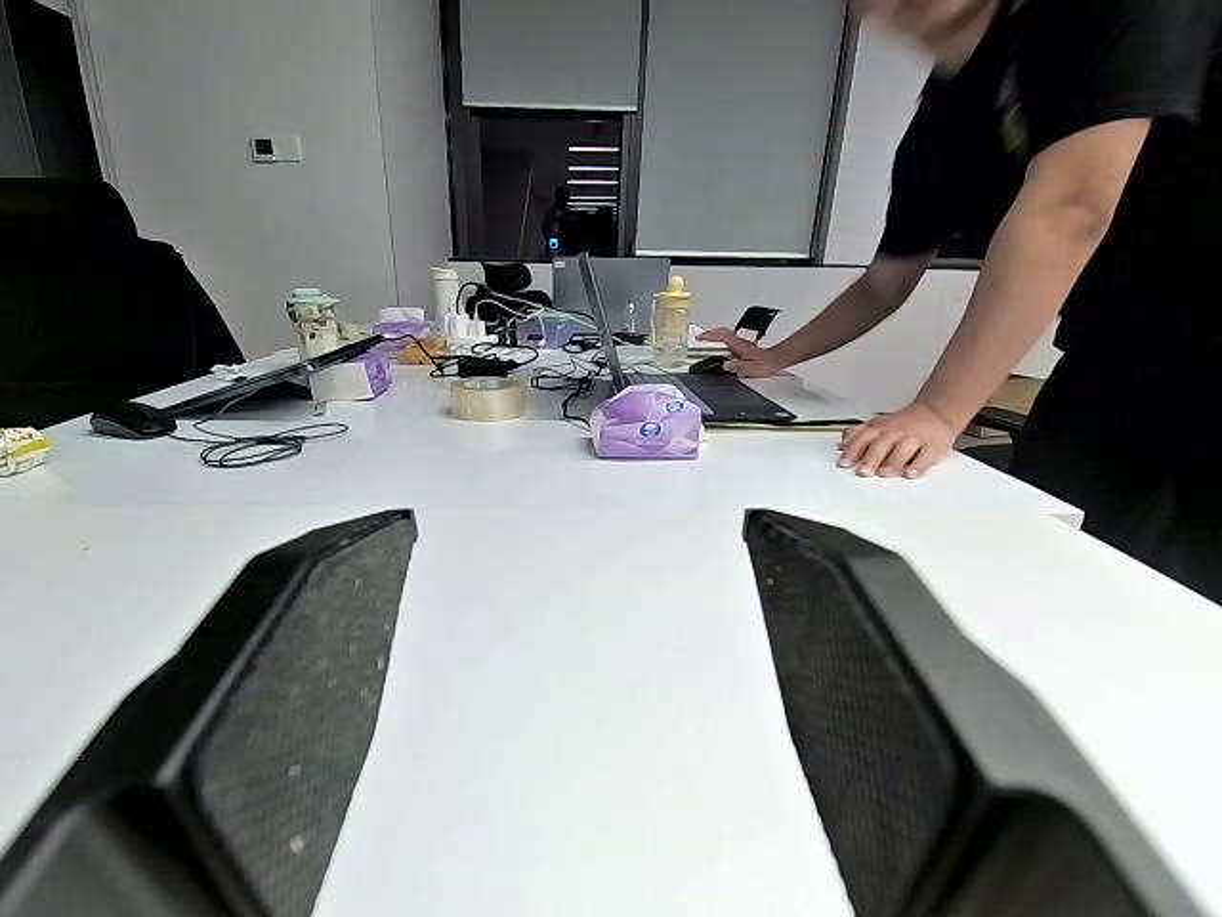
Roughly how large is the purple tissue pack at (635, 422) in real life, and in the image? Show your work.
True size ≈ 12.7 cm
Opposite edges: (590, 422), (701, 422)
Apparent size = 701 - 590 = 111 px
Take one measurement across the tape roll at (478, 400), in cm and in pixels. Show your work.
True size ≈ 10.4 cm
Opposite edges: (451, 400), (526, 400)
Apparent size = 526 - 451 = 75 px
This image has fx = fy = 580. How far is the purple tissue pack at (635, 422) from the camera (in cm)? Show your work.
Distance = focal length * true size / apparent size = 580 * 12.7 / 111 = 66.4 cm
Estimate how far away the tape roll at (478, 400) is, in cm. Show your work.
Distance = focal length * true size / apparent size = 580 * 10.4 / 75 = 80.4 cm
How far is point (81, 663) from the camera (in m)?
0.316
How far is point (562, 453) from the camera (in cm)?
68.2
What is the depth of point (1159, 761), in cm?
26.5
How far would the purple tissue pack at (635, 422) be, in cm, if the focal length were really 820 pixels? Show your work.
Distance = focal length * true size / apparent size = 820 * 12.7 / 111 = 93.8 cm
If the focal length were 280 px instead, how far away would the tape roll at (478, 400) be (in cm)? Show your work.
Distance = focal length * true size / apparent size = 280 * 10.4 / 75 = 38.8 cm
